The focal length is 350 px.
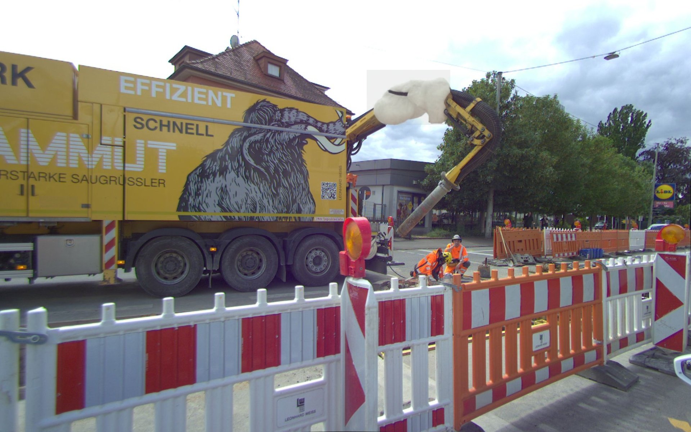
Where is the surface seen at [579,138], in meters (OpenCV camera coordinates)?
(20.07, -6.70, 30.70)

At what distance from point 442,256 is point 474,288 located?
39.8 inches

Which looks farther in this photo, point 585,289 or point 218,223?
point 218,223

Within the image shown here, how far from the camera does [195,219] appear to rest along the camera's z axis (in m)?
6.78

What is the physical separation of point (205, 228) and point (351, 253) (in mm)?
3053

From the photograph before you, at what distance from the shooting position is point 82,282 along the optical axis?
6.87 metres

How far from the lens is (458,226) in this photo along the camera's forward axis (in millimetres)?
24858

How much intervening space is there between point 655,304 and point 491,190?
785 inches

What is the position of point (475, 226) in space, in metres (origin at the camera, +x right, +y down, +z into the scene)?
(8.80, 0.56, 24.44)

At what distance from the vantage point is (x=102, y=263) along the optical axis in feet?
18.8

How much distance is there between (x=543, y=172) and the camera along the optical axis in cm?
2093

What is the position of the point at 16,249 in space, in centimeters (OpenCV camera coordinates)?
(-527, 47, 562)

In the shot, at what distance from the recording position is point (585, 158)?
1083 inches

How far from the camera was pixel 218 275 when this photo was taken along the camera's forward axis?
801 centimetres

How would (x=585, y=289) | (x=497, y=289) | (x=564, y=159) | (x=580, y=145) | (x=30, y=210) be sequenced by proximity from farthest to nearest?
(x=580, y=145), (x=564, y=159), (x=497, y=289), (x=30, y=210), (x=585, y=289)

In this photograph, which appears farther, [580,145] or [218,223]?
[580,145]

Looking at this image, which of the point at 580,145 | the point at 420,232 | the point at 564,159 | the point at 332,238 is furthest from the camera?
the point at 580,145

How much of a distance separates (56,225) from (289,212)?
3.88 meters

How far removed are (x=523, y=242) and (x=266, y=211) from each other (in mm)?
9972

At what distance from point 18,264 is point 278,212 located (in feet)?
13.0

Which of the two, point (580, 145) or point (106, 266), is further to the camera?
point (580, 145)

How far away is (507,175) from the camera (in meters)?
22.9

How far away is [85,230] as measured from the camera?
6075 millimetres
